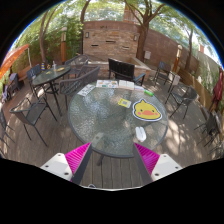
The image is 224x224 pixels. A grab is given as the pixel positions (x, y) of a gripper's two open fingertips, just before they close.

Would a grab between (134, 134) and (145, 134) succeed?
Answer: Yes

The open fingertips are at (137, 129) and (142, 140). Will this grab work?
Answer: No

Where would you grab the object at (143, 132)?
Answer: [[133, 136], [146, 133]]

